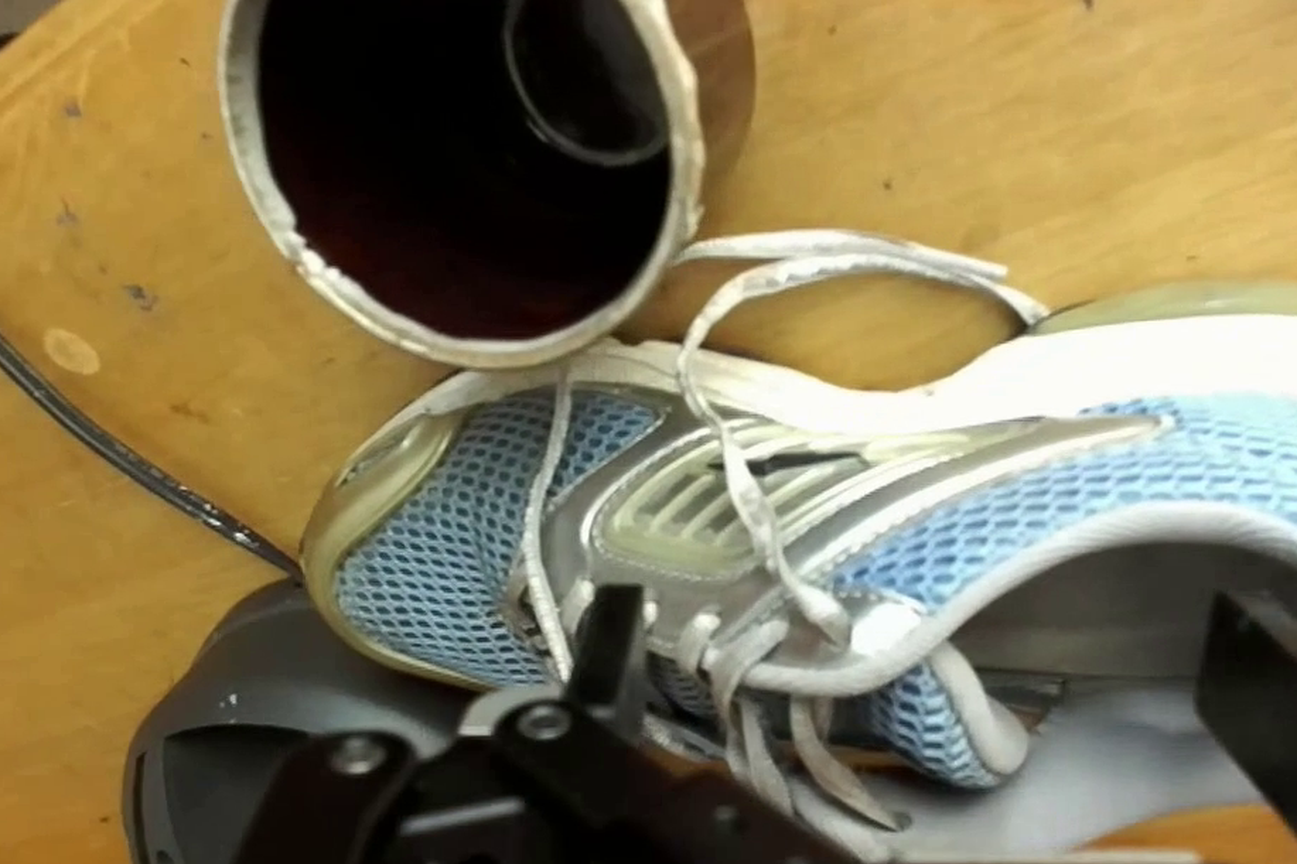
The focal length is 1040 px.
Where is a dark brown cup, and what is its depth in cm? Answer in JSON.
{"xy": [481, 143], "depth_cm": 22.0}
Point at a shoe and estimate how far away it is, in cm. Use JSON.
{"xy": [934, 560], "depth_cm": 16.9}
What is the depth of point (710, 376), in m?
0.23
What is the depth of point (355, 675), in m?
0.30
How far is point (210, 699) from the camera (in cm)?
30.1
